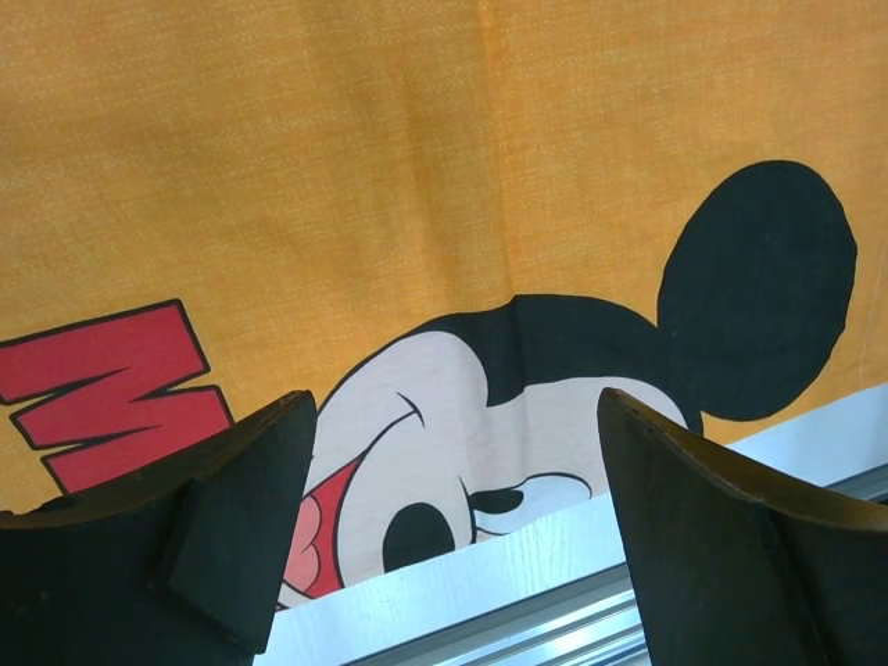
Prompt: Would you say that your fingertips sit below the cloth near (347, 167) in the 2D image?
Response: yes

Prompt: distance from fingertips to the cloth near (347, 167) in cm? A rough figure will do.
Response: 11 cm

